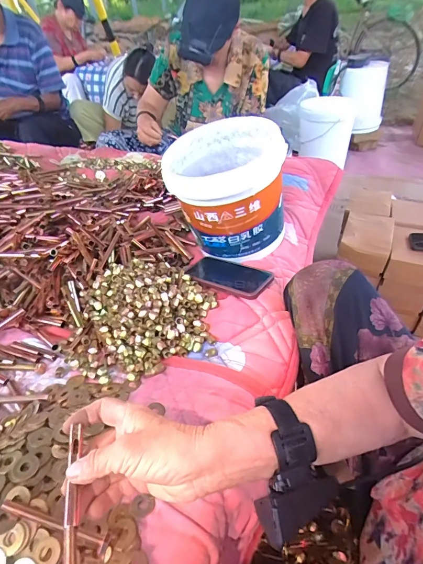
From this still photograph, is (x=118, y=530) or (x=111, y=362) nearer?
(x=118, y=530)

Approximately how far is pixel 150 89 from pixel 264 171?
3.567 ft

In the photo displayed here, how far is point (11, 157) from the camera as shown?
48.43 inches

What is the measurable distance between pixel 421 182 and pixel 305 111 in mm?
923

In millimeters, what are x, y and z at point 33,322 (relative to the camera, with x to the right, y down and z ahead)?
(-306, 69, 573)

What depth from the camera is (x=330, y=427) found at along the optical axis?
296 mm

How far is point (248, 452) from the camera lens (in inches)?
10.94

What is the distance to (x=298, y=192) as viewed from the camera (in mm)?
855

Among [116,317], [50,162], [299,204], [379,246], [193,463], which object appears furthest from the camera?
[50,162]

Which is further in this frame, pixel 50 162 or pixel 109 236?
pixel 50 162

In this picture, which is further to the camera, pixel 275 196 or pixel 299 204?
pixel 299 204

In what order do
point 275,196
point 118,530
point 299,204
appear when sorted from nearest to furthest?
point 118,530 < point 275,196 < point 299,204

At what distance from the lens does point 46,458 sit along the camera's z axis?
360mm

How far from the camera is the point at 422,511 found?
29.1 centimetres

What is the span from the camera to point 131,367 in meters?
0.475

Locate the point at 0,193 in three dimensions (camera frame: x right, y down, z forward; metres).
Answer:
(-0.438, -0.183, 0.694)

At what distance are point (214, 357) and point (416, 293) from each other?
79.9 centimetres

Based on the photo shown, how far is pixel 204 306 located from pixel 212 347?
2.80 inches

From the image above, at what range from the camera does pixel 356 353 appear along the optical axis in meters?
0.440

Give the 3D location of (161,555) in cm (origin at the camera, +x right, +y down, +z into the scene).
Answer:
(-4.6, 25.2, 30.7)

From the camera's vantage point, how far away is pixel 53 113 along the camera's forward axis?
75.26 inches

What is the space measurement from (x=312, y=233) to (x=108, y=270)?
500mm

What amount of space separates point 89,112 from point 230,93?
46.77 inches
